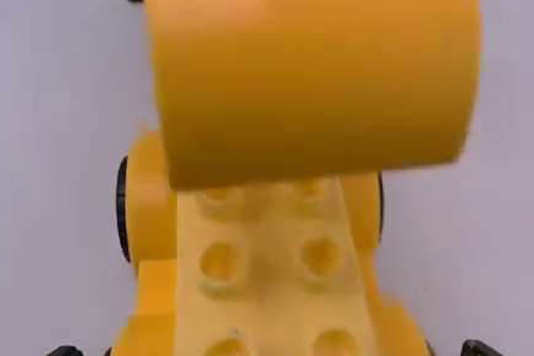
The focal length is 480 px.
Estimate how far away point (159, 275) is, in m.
0.086
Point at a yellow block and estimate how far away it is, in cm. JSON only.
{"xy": [315, 18], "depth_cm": 4.6}
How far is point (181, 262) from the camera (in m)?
0.074
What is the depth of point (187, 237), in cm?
7.6
